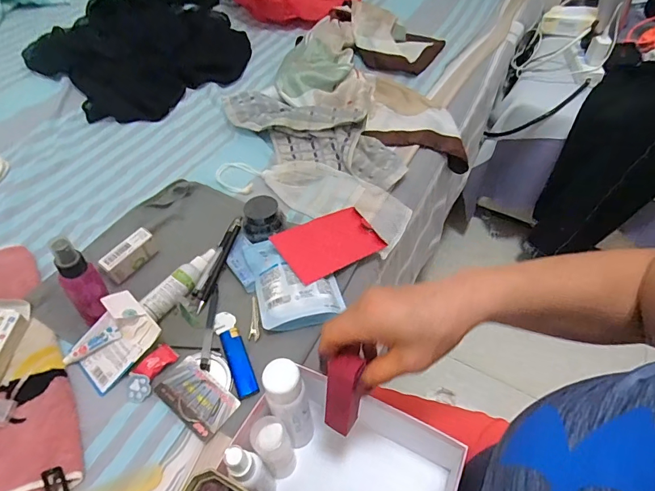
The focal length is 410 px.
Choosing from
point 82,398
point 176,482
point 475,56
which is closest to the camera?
point 176,482

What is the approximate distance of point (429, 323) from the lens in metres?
0.324

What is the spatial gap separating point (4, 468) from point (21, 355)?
12.7cm

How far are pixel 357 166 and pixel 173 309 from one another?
1.225 ft

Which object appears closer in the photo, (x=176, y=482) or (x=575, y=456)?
(x=575, y=456)

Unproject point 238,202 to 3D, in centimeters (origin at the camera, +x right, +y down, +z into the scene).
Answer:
(-14.1, -6.8, 65.6)

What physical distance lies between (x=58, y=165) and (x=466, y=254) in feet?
3.365

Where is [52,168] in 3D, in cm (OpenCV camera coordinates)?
(-45.8, -12.9, 68.6)

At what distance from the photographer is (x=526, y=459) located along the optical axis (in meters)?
0.251

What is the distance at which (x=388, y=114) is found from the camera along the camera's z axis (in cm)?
81.4

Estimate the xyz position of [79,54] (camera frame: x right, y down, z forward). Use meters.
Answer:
(-0.536, -0.413, 0.891)

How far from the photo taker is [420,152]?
0.774 m

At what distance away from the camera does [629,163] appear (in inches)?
38.29

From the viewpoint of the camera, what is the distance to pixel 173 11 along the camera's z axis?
102.0 cm

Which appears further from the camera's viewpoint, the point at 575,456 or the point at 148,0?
the point at 148,0

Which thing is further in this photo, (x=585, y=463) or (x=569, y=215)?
(x=569, y=215)

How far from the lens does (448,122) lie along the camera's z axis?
0.828m

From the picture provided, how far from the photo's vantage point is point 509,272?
348 millimetres

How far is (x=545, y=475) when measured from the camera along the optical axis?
235 millimetres

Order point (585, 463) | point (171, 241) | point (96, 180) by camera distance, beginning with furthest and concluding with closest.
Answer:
point (96, 180) > point (171, 241) > point (585, 463)

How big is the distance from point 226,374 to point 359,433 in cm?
16.8

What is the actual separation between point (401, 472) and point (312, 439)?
10.3 cm

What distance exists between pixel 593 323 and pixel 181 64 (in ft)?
3.024
